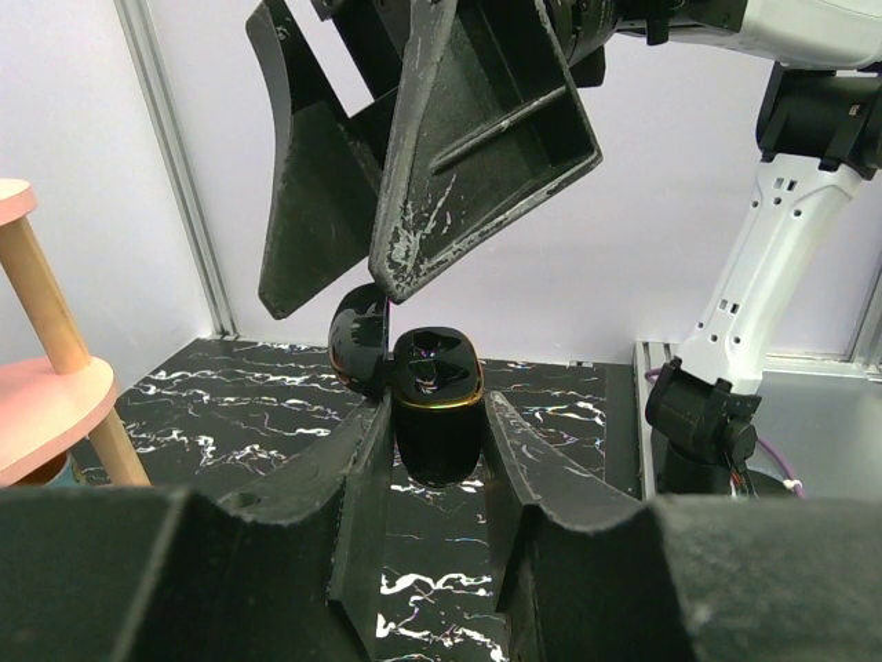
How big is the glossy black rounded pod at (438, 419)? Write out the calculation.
True span ≈ 3.9 cm
Endpoints: (433, 327), (443, 485)
Apparent span = √((443 - 433)² + (485 - 327)²) = 158 px
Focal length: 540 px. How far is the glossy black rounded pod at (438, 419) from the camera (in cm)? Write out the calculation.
Depth = focal length × true span / apparent span = 540 × 3.9 / 158 = 13.3 cm
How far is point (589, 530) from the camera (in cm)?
4.2
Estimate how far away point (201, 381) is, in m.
0.824
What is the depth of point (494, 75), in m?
0.157
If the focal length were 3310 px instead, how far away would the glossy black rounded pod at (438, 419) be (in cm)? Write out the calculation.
Depth = focal length × true span / apparent span = 3310 × 3.9 / 158 = 81.7 cm
